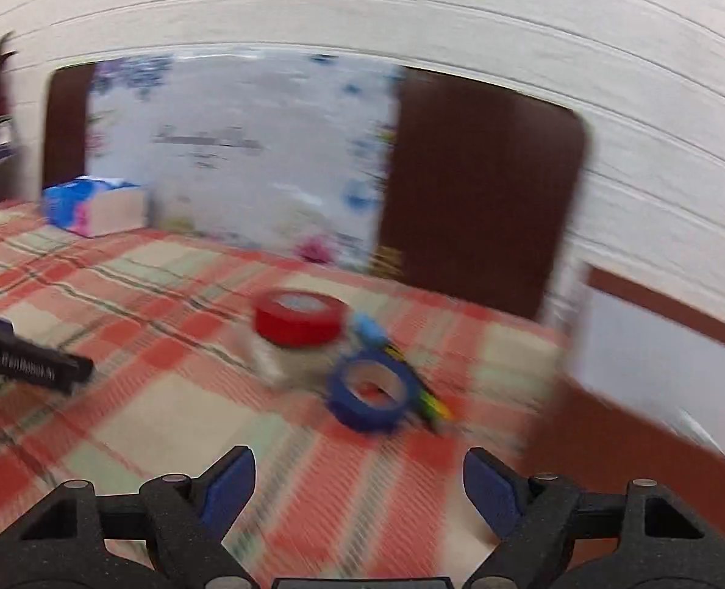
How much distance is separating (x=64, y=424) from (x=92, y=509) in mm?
201

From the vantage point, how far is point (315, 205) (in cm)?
52.9

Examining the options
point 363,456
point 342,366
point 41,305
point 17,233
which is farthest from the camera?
point 17,233

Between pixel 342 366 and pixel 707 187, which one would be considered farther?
pixel 707 187

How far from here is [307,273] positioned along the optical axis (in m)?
0.487

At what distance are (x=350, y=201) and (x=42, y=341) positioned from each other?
355mm

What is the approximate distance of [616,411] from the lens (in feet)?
0.468

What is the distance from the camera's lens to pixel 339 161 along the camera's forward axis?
505 millimetres

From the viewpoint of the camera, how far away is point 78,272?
414 millimetres

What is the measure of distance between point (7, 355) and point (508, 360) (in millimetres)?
364

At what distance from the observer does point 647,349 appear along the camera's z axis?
28.7cm

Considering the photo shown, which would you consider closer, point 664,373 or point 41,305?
point 664,373

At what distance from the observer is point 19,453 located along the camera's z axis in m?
0.188

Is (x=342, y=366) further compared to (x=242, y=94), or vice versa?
(x=242, y=94)

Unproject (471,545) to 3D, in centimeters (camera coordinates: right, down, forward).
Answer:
(5.5, 12.4, 19.7)

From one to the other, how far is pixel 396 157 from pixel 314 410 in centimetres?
31.1

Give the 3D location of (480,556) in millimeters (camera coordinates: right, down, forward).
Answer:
(59, 128, 190)

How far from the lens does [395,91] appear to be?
1.521ft

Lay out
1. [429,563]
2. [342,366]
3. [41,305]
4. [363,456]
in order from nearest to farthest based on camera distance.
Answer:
1. [429,563]
2. [363,456]
3. [342,366]
4. [41,305]

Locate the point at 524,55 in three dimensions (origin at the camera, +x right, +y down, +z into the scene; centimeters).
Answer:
(17.5, -26.8, 42.8)

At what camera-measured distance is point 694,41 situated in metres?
0.351

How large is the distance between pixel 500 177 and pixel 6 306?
51.2cm

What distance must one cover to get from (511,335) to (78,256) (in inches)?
18.87
